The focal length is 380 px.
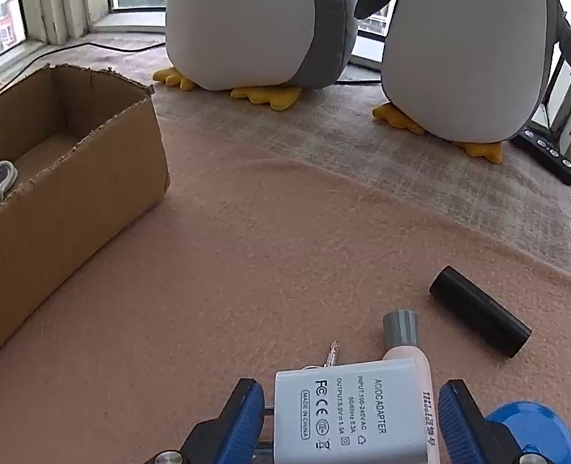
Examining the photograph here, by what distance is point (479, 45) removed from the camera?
0.207 metres

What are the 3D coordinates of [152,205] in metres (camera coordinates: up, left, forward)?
(0.017, 0.078, 0.215)

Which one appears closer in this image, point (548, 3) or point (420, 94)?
point (548, 3)

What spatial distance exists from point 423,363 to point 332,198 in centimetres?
11.4

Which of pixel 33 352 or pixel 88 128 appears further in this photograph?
pixel 88 128

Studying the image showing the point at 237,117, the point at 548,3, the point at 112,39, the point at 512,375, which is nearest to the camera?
the point at 512,375

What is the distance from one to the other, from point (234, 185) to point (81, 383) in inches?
5.46

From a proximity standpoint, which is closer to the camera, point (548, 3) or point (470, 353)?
point (470, 353)

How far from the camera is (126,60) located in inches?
16.04

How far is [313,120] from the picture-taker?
287mm

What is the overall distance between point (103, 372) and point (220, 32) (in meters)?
0.252

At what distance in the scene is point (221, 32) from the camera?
0.274 metres

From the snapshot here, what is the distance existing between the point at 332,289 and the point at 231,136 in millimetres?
148

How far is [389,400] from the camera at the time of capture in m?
0.103

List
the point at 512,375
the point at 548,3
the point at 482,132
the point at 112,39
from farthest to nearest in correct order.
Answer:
the point at 112,39 > the point at 482,132 > the point at 548,3 > the point at 512,375

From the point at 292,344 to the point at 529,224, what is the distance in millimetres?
174

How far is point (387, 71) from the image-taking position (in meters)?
0.265

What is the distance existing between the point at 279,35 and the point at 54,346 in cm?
25.1

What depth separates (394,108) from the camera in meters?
0.284

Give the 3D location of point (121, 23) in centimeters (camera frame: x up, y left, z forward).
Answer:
(32.2, 25.9, 48.7)

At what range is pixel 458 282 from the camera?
161mm

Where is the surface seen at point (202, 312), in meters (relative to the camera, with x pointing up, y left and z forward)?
(-0.036, 0.039, 0.170)

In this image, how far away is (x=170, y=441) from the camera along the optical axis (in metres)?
0.130
